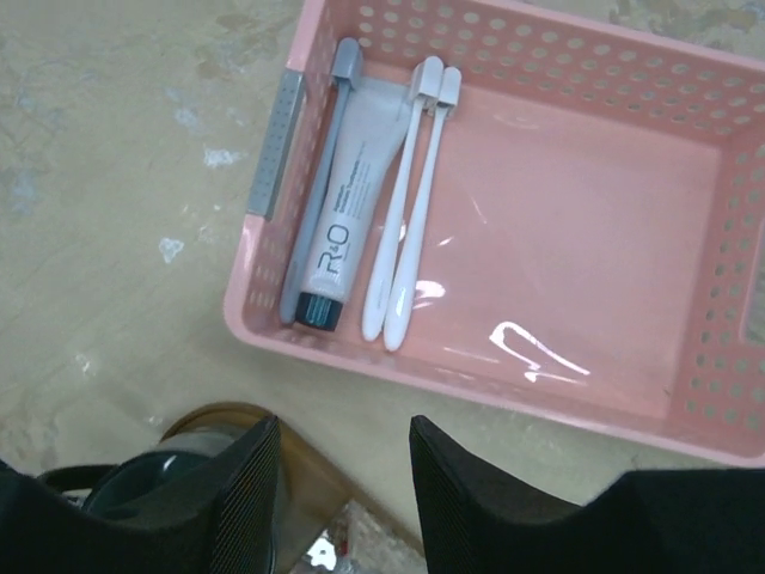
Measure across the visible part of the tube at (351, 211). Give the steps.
Physical span ≈ 17.1 cm
Opposite edges: (320, 329), (386, 82)
Apparent span = sqrt((386 - 320)^2 + (329 - 82)^2) = 256 px
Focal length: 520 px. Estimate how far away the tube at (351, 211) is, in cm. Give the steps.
Distance from the camera = focal length * physical span / apparent span = 520 * 17.1 / 256 = 34.7 cm
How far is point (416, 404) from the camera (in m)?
0.344
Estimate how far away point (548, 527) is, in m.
0.047
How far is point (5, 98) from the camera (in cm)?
35.5
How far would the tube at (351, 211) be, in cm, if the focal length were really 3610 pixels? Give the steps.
Distance from the camera = focal length * physical span / apparent span = 3610 * 17.1 / 256 = 241.1 cm
